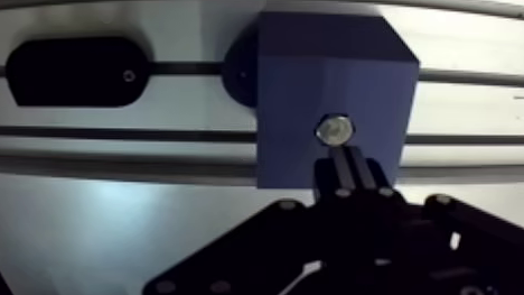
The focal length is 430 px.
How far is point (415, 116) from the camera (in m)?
0.283
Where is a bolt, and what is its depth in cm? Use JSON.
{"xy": [335, 130], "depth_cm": 20.4}
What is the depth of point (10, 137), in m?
0.291
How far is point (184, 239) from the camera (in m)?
0.326
